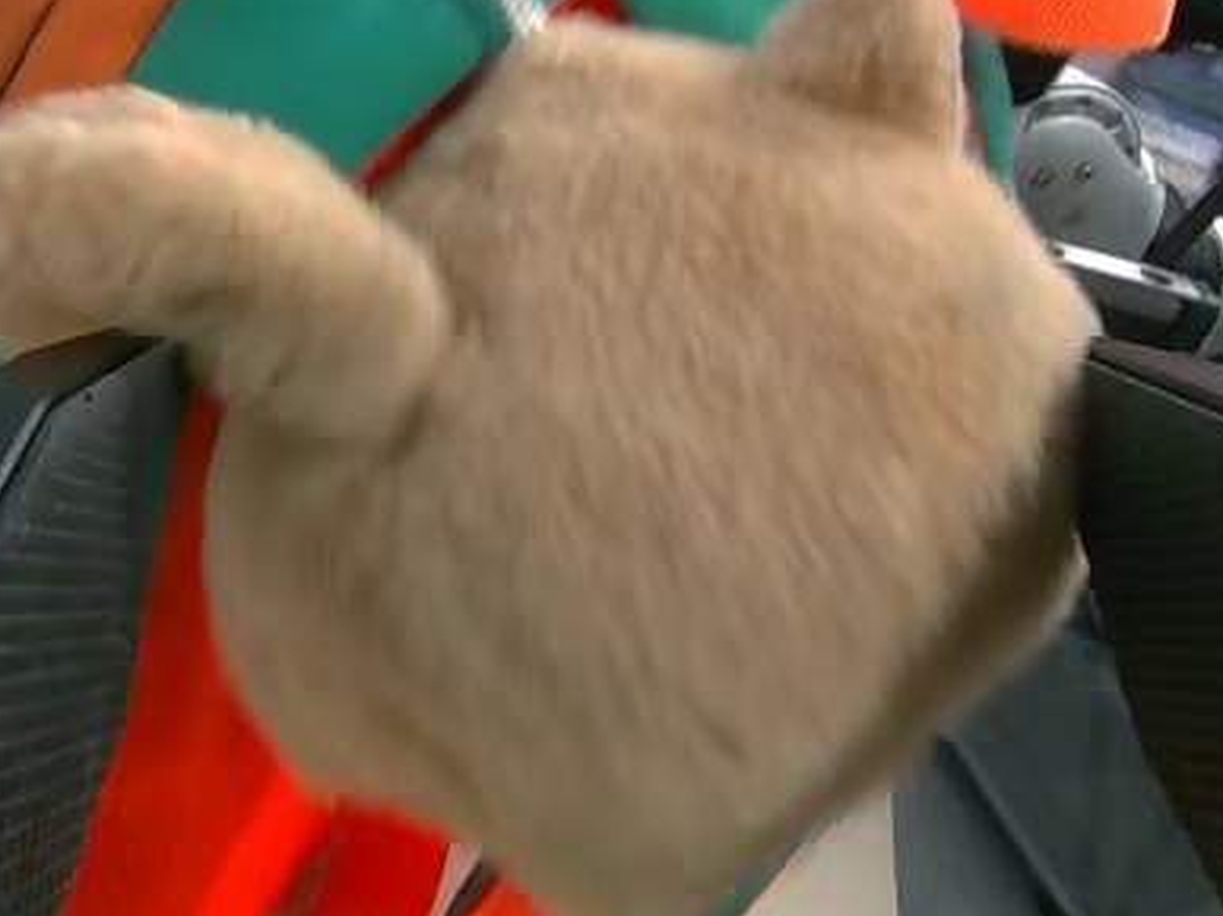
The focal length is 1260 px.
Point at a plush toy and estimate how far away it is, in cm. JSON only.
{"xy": [641, 477], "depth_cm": 8.8}
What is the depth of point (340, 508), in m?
0.092
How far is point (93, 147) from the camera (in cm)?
8.3
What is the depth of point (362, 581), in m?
0.092
